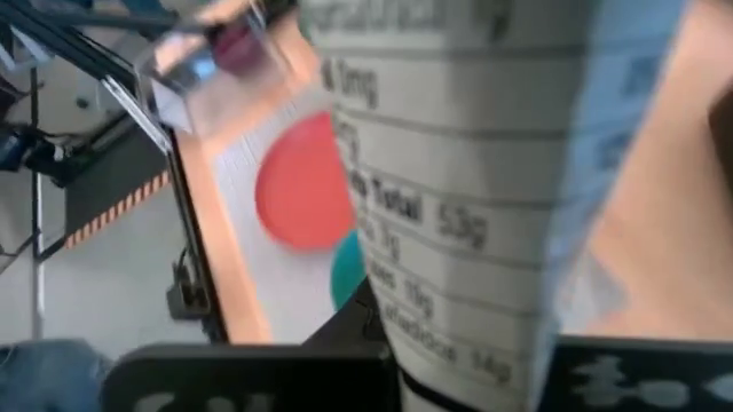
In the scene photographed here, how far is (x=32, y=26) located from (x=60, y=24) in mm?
33

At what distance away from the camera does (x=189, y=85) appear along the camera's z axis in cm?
68.1

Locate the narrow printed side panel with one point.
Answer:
(459, 342)

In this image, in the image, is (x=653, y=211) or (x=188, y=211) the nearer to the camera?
(x=653, y=211)

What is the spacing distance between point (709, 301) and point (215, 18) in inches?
30.58

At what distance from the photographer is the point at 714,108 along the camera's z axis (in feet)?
1.18

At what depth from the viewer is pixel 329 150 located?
0.52 metres

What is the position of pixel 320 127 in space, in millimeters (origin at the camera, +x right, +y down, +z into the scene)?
(-65, -110, 535)

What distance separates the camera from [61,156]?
0.74 meters

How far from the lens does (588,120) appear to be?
0.145ft

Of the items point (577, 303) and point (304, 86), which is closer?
point (577, 303)

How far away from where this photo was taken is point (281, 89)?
2.034 feet

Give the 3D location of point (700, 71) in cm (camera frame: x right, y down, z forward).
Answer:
(33.9, -13.4, 37.2)

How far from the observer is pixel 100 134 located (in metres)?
0.79

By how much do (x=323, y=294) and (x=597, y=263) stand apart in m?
0.30

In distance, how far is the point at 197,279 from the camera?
21.51 inches

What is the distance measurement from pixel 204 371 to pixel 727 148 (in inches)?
18.64

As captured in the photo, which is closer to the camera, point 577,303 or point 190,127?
point 577,303
